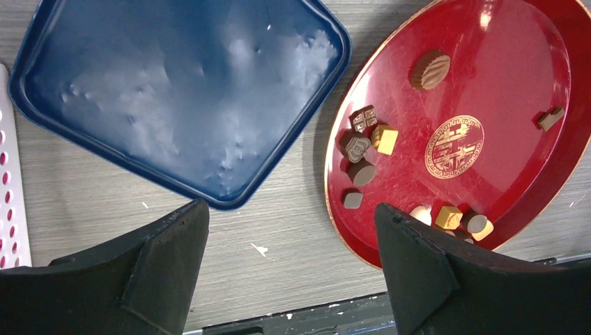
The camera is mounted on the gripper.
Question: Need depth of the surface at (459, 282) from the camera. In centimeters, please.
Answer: 7.2

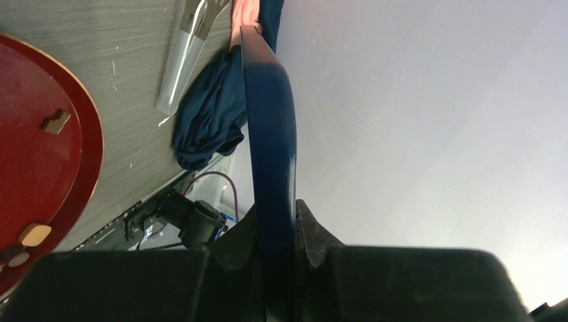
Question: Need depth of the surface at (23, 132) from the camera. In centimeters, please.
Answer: 28.3

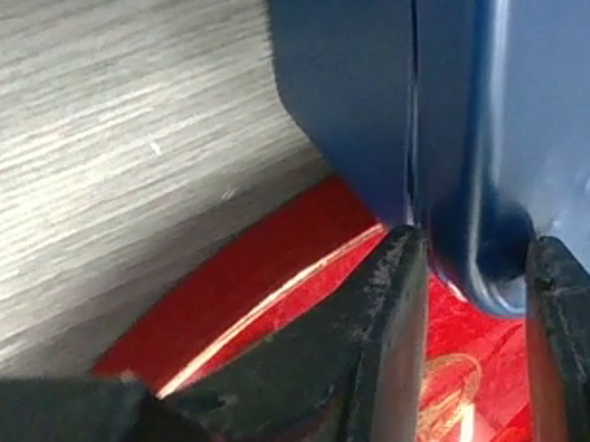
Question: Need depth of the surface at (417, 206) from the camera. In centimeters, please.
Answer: 14.1

